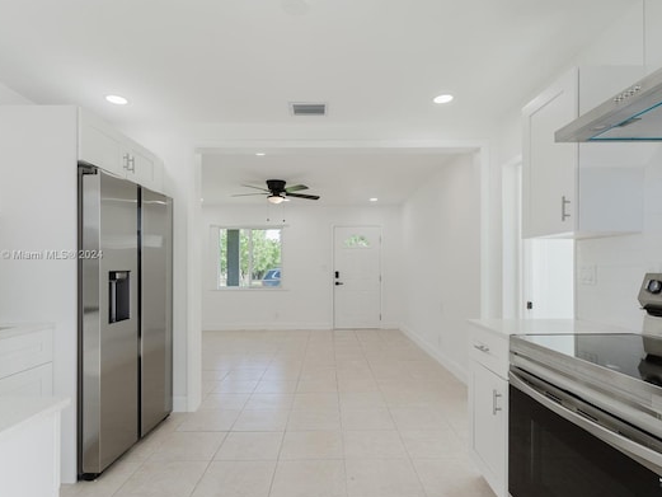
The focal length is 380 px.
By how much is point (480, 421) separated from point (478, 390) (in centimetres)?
16

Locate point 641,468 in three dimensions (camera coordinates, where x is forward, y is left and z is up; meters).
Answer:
(0.98, -0.83, -0.59)

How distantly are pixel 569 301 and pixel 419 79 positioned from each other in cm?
224

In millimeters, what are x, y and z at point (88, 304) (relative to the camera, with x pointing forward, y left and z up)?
(2282, 1408, -327)

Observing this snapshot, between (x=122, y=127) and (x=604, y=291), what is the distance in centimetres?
380

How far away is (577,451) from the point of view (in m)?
1.23

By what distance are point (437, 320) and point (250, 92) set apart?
3.67m

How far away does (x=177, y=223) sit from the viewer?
340cm

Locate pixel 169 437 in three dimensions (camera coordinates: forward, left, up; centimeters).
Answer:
(287, 119, -141)

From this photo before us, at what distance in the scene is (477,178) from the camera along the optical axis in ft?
11.8

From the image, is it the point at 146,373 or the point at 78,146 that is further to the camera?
the point at 146,373

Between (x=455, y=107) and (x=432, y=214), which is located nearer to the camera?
(x=455, y=107)

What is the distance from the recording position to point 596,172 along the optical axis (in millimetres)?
1711

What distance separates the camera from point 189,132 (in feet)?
11.4

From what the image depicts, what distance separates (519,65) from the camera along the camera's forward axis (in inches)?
94.4

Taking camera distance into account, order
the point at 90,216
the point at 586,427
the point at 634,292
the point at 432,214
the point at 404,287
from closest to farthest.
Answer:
1. the point at 586,427
2. the point at 634,292
3. the point at 90,216
4. the point at 432,214
5. the point at 404,287

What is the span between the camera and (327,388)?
12.9 ft

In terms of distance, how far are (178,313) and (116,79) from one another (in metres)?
1.84

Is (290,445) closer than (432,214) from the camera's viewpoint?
Yes

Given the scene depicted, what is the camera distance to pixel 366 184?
5.86 m

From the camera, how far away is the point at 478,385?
2083 millimetres

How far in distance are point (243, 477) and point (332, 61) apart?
2.58m

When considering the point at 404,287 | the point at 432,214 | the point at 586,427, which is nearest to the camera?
the point at 586,427
